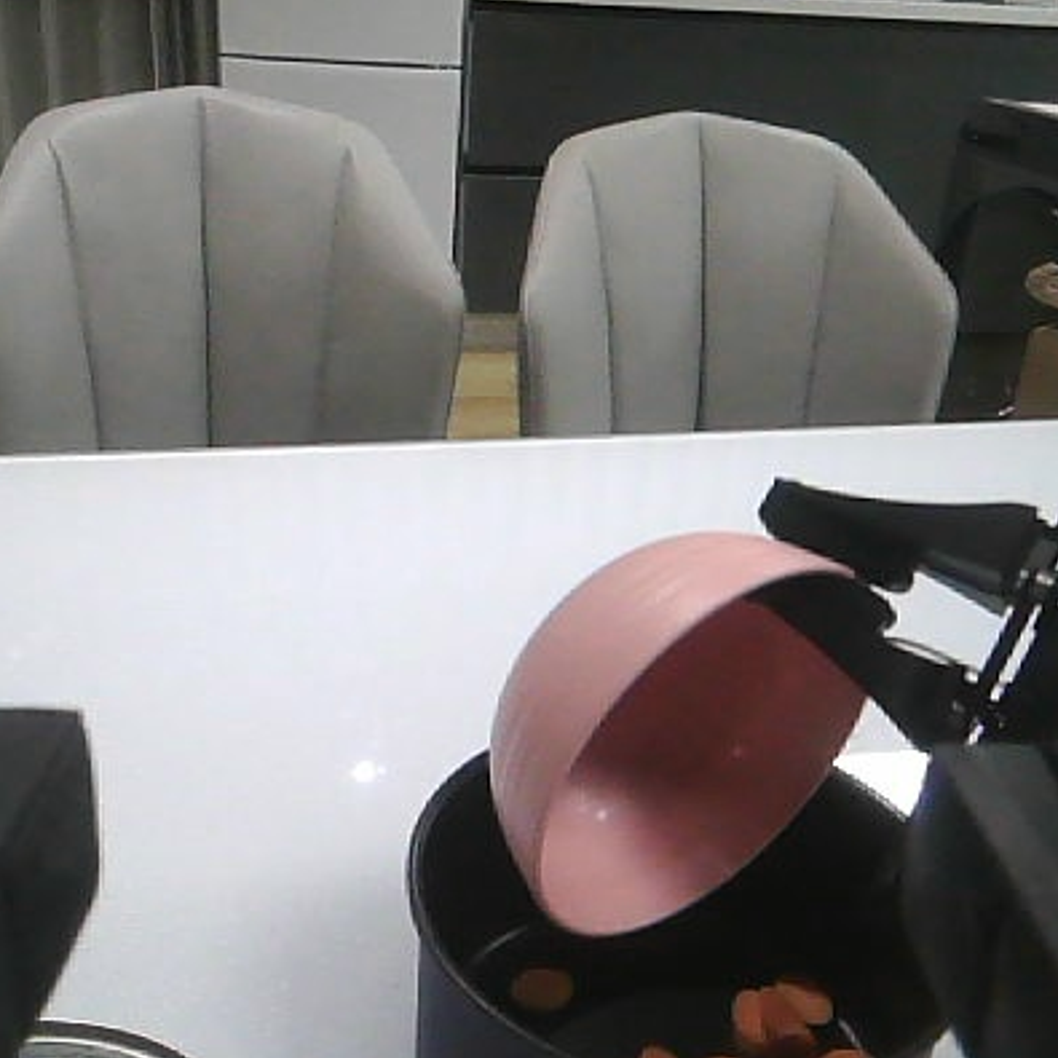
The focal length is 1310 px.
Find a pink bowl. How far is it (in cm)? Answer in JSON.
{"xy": [670, 721], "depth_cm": 42.9}
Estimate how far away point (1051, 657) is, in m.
0.329
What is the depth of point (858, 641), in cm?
36.1
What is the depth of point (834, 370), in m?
1.433
